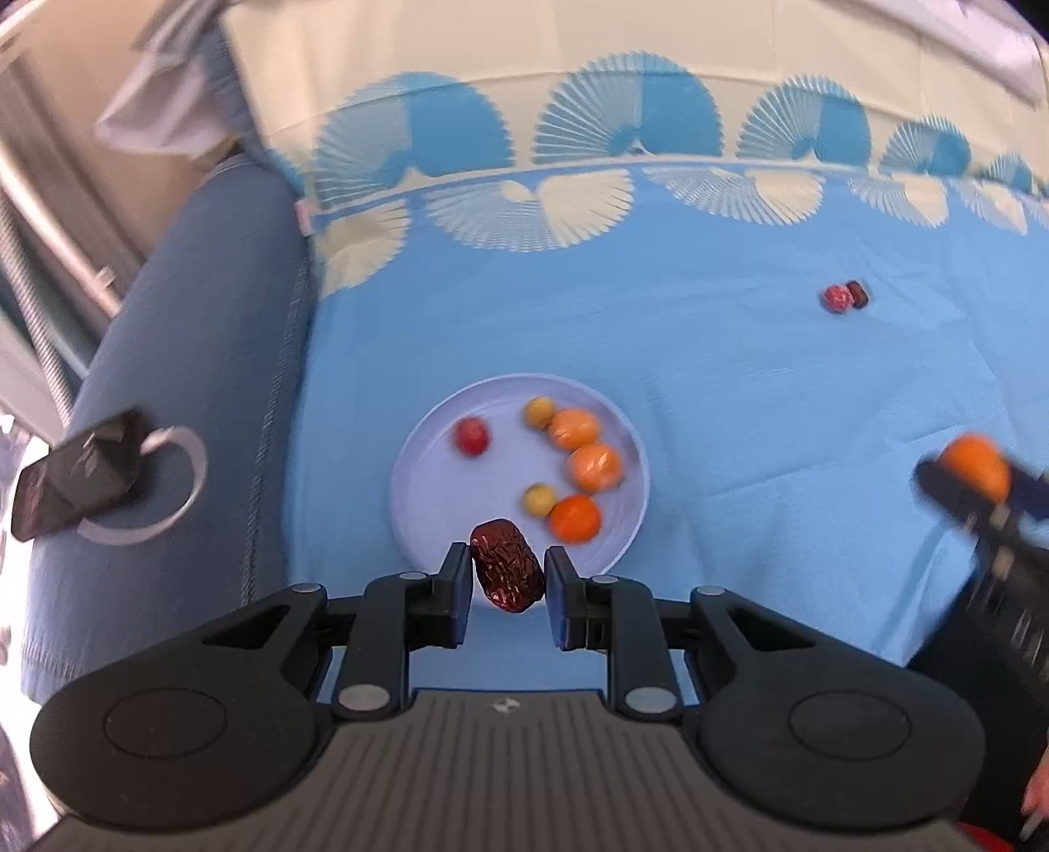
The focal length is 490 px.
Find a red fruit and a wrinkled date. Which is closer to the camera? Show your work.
Red fruit: pixel (471, 430), depth ≈ 39.6 cm
Wrinkled date: pixel (511, 578), depth ≈ 13.8 cm
Compare the depths: 13.8 < 39.6
Closer to the camera: wrinkled date
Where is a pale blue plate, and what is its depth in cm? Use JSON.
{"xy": [442, 492], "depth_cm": 39.0}
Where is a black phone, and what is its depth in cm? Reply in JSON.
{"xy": [92, 471], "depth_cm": 24.9}
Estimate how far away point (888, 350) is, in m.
0.40
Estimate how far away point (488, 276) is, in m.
0.53
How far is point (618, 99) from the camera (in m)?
0.52
